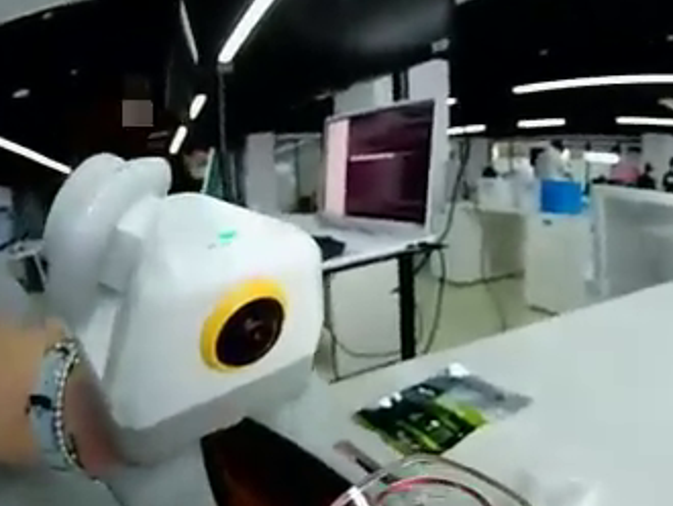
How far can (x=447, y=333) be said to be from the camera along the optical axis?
262.9 centimetres

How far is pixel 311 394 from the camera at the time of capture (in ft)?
0.500

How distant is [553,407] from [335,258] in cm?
35.9

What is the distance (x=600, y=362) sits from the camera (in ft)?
1.562

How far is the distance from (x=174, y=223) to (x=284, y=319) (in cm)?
4.0

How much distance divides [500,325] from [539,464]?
102.55 inches

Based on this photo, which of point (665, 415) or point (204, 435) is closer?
point (204, 435)

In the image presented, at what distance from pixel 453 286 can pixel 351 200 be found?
297.3 cm

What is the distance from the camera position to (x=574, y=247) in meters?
2.529

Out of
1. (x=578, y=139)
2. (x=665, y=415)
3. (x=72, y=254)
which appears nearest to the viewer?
(x=72, y=254)

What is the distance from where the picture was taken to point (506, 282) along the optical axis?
3.662 metres

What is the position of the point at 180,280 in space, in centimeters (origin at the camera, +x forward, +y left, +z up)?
(9.5, 3.6, -0.5)

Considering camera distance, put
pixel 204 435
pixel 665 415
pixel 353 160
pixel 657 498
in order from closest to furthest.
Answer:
pixel 204 435
pixel 657 498
pixel 665 415
pixel 353 160

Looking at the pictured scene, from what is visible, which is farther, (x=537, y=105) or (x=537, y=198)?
(x=537, y=105)

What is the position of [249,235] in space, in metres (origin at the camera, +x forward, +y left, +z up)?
(0.111, 0.022, 0.005)

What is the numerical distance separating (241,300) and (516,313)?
124.29 inches

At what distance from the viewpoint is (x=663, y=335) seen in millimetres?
545

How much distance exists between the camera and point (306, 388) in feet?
0.498

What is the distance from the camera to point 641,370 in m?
0.439

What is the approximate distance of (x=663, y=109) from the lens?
3.816 metres

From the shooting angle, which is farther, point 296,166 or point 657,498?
point 296,166

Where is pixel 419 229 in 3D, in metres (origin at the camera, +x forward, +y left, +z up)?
(0.714, -0.136, 0.040)

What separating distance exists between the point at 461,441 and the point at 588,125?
5.375 m
